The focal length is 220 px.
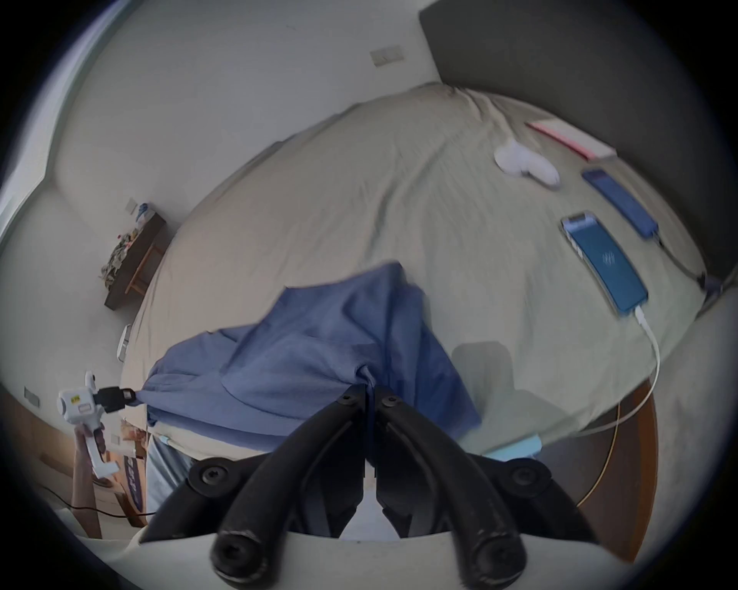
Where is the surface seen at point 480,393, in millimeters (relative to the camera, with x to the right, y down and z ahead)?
(95, 84, 159)

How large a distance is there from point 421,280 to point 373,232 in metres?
0.113

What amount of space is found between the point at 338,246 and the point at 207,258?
1.614 feet

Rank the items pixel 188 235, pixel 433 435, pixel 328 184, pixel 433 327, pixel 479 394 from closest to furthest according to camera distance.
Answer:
pixel 433 435 < pixel 479 394 < pixel 433 327 < pixel 328 184 < pixel 188 235

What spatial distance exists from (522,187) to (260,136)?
143.8cm

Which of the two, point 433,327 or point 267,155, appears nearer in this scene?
point 433,327

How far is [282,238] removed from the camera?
39.8 centimetres

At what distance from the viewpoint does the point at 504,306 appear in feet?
0.618

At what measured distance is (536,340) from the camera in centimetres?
15.9

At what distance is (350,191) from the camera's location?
1.298ft

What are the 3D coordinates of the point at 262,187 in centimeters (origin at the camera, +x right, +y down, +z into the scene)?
(-37.6, -38.0, 65.3)

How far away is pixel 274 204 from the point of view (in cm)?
51.4

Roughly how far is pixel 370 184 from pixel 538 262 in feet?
1.046

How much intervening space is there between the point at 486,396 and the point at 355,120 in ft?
3.386

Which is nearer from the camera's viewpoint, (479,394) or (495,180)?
(479,394)

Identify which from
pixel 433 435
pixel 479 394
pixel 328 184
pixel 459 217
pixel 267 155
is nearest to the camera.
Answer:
pixel 433 435

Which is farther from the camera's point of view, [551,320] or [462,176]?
[462,176]

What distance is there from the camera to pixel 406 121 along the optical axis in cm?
53.4

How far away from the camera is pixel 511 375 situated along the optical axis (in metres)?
0.155

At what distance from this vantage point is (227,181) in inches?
43.20

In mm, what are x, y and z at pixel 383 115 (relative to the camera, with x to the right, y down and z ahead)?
(56, -682, 647)

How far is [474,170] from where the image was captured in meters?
0.309

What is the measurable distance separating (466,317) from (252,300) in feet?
1.060
